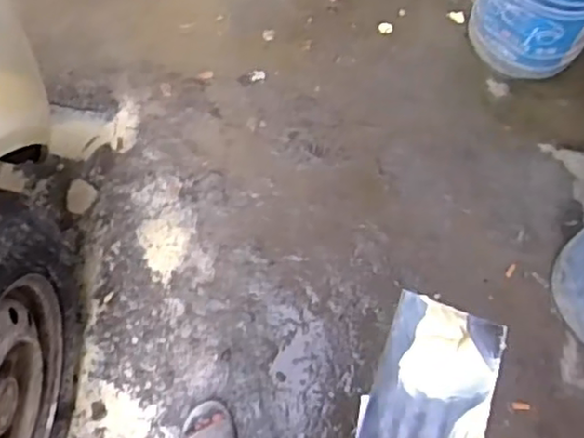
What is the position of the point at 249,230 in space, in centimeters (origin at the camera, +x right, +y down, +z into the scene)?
(-9.4, 2.3, 143.8)

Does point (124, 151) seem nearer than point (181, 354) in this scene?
No

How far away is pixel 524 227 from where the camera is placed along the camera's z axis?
142.9 cm

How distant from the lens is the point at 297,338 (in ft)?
4.365

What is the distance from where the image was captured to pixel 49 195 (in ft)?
4.722

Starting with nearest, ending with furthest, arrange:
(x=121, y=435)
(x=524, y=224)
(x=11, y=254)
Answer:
(x=11, y=254), (x=121, y=435), (x=524, y=224)

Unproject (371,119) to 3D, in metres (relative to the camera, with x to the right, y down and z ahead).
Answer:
(0.186, -0.236, 1.540)

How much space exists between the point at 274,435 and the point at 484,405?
0.938 m

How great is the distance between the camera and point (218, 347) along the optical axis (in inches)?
52.25

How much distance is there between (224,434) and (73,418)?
30.1 cm

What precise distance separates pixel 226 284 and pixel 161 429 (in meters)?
0.306

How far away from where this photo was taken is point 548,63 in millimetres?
1501

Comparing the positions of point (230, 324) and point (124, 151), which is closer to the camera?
point (230, 324)

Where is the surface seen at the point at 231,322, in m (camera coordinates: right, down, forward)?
(-0.125, 0.208, 1.349)

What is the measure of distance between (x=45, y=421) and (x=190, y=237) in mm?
458

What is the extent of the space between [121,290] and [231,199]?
304 mm

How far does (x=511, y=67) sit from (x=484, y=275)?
0.510m

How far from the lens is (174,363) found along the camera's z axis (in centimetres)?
131.6

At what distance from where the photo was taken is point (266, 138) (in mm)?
1512

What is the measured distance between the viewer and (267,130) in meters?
1.520

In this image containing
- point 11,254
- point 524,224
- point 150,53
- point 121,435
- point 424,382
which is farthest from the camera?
point 150,53

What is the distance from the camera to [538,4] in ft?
4.481

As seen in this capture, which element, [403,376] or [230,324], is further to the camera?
[230,324]
